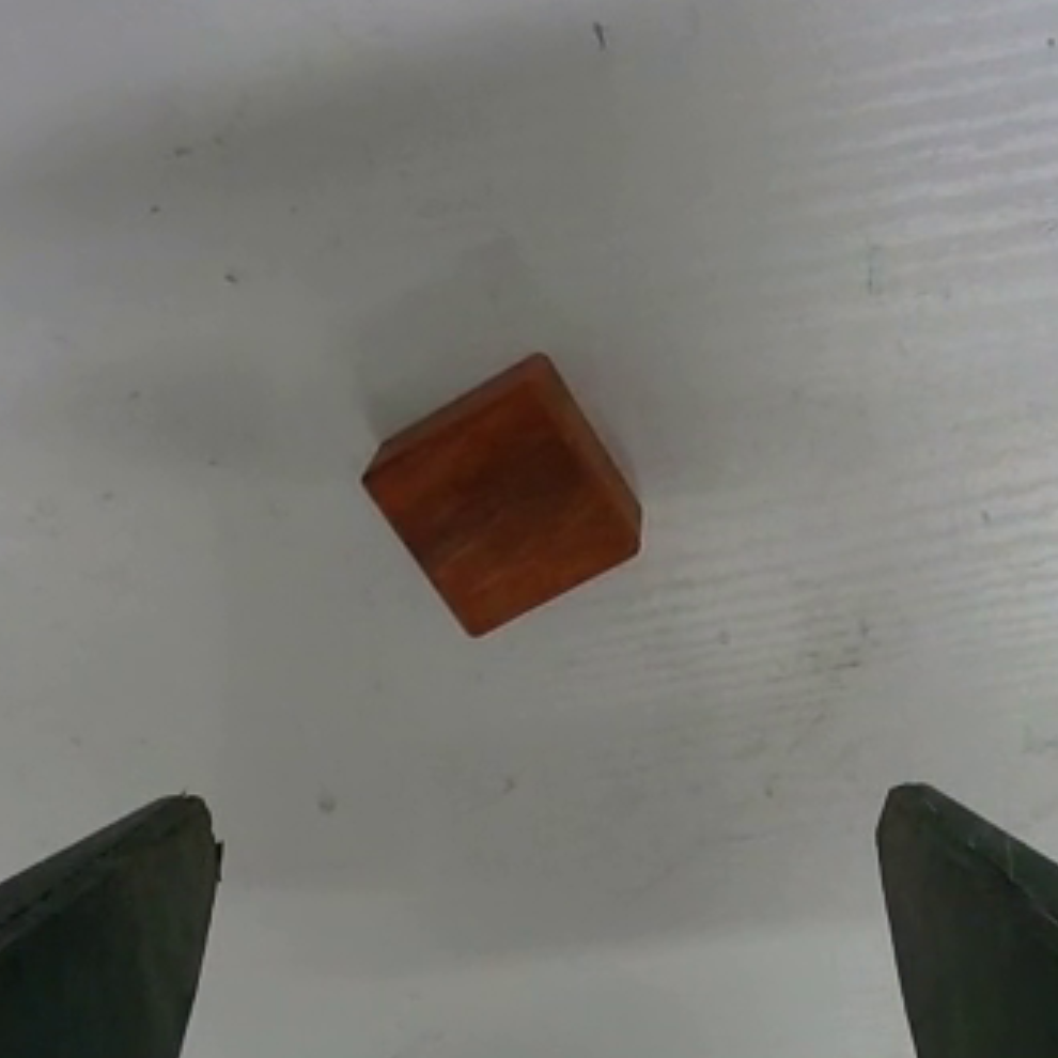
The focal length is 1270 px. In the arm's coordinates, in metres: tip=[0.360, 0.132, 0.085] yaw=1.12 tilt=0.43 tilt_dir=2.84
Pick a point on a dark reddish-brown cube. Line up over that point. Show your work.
Dark reddish-brown cube: at (501, 492)
Spot straight below the gripper: (581, 616)
Error right in the picture ≈ -0.009 m
Error up in the picture ≈ 0.026 m
Picture right, in the arm's axes = (cos(yaw), sin(yaw)) = (cos(1.12), sin(1.12)) = (0.436, 0.900)
Picture up, in the arm's axes = (-sin(yaw), cos(yaw)) = (-0.900, 0.436)
Move = error right · picture right + error up · picture up = -0.009 · (0.436, 0.900) + 0.026 · (-0.900, 0.436) = (-0.027, 0.003) m
Target = tip + move = (0.360, 0.132) + (-0.027, 0.003) = (0.333, 0.135) m
Distance to move = √((-0.027)² + 0.003²) = 0.027 m
Lined up to begin with (within 0.02 m)? 0.027 ≥ 0.02, so no
